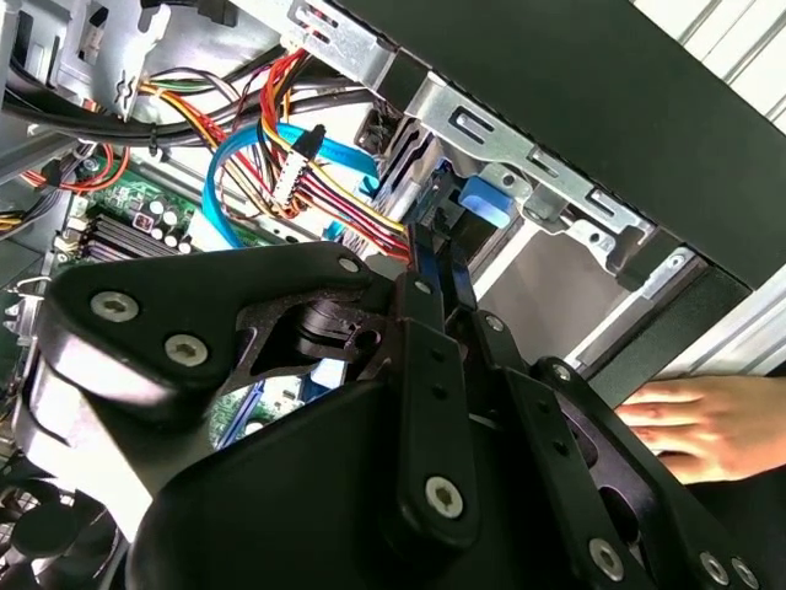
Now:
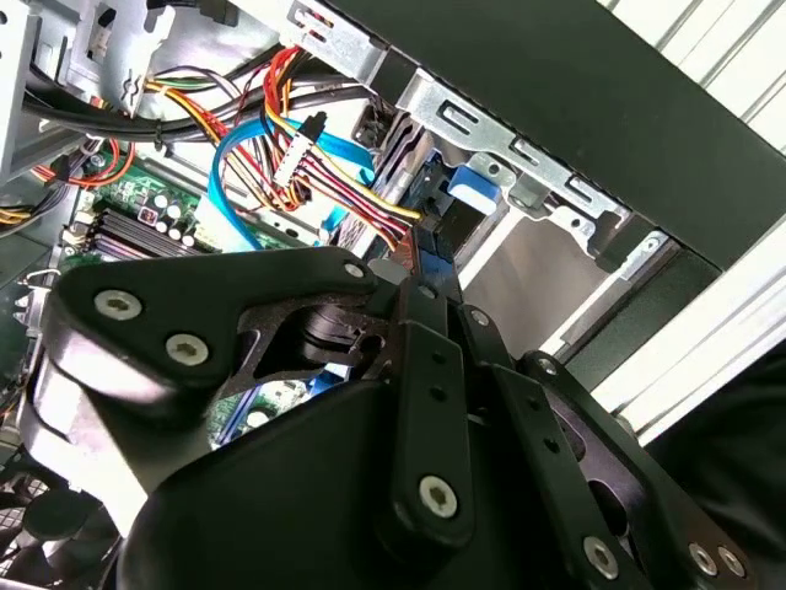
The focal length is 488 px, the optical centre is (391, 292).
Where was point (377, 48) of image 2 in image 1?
[385, 50]
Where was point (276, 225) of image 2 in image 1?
[276, 232]
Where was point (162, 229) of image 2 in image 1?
[158, 236]
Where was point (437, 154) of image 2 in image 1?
[447, 162]
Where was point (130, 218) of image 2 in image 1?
[125, 224]
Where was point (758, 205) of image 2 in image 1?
out of view
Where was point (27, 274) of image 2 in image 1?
[18, 282]
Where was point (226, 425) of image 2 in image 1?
[225, 434]
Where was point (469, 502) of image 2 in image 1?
on the gripper
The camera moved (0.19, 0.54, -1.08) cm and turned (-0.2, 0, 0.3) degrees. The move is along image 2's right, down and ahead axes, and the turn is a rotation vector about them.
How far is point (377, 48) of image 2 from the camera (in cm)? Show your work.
Same point in image 1: (385, 50)
Lens distortion: small
Corrected for the turn = (385, 50) rotated by (0.2, 0, -0.3) degrees = (384, 48)
Disparity in x = 384 - 377 = 7 px, too small to triangulate
Depth ≈ 13.0 cm
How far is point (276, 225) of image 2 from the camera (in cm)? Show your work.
Same point in image 1: (276, 232)
Lens distortion: small
Corrected for the turn = (276, 232) rotated by (0.2, 0, -0.3) degrees = (276, 231)
Disparity in y = 231 - 225 = 6 px, too small to triangulate
Depth ≈ 33.1 cm
